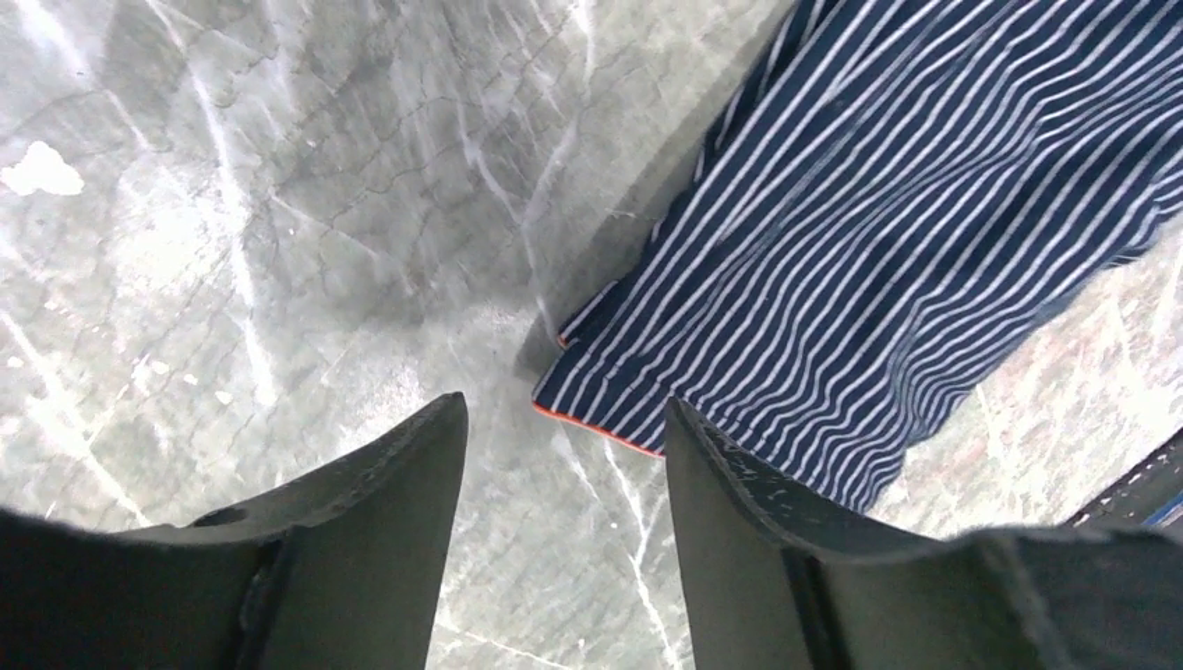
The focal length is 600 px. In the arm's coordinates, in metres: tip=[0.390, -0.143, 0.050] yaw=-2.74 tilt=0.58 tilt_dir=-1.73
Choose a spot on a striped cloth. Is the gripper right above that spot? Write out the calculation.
Striped cloth: pixel (938, 170)
Where the gripper would land: (529, 351)
Error right in the picture: about 0.129 m
Error up in the picture: about 0.051 m
Picture right, in the arm's axes = (cos(yaw), sin(yaw)) = (cos(-2.74), sin(-2.74)) = (-0.920, -0.391)
Picture up, in the arm's axes = (-sin(yaw), cos(yaw)) = (0.391, -0.920)
Move = error right * picture right + error up * picture up = 0.129 * (-0.920, -0.391) + 0.051 * (0.391, -0.920) = (-0.099, -0.097) m
Goal = tip + move = (0.390, -0.143) + (-0.099, -0.097) = (0.291, -0.240) m
Length of the move = sqrt((-0.099)^2 + (-0.097)^2) = 0.139 m
Lined up (within 0.02 m)? 0.139 >= 0.02, so no
